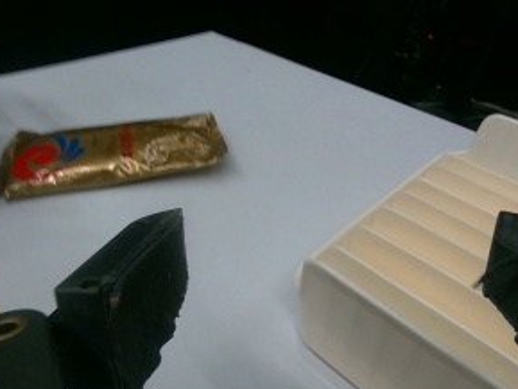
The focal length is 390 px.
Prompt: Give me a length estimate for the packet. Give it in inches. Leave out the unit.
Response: 7.5

